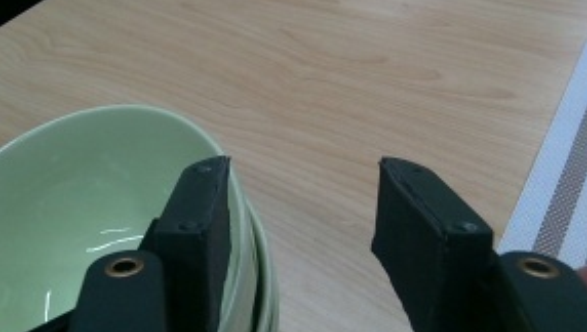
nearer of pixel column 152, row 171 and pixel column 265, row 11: pixel column 152, row 171
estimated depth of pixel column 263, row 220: 26 cm
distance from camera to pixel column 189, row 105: 33 cm
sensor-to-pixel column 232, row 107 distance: 32 cm
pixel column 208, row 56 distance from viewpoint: 37 cm
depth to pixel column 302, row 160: 28 cm
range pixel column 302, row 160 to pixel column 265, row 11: 18 cm
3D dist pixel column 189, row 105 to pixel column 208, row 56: 6 cm
